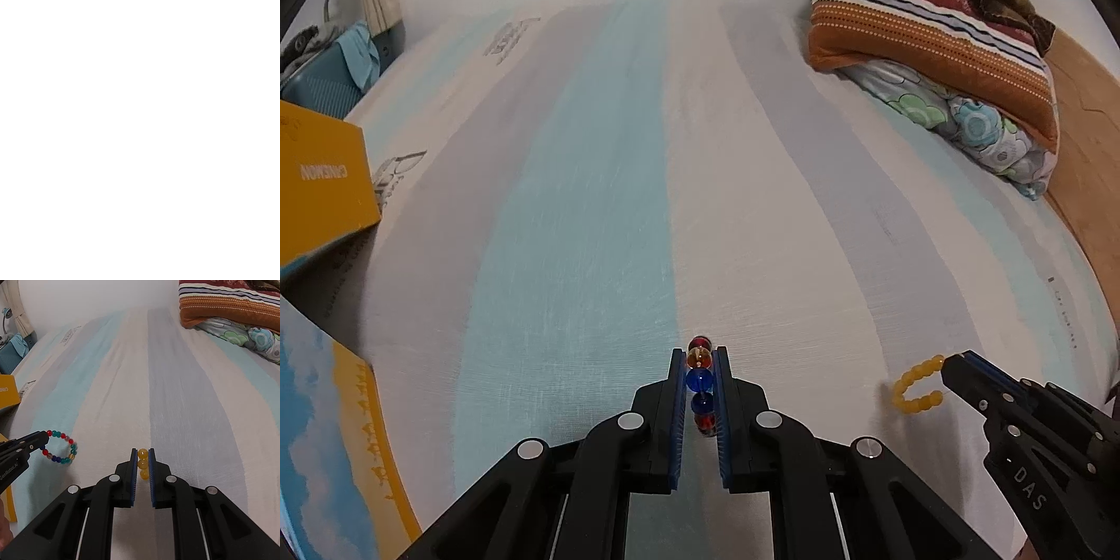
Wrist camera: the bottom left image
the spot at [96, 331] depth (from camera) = 24.0 inches
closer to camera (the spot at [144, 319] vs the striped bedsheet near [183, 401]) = The striped bedsheet near [183, 401]
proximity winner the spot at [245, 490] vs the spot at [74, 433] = The spot at [245, 490]
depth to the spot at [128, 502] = 2.4 inches
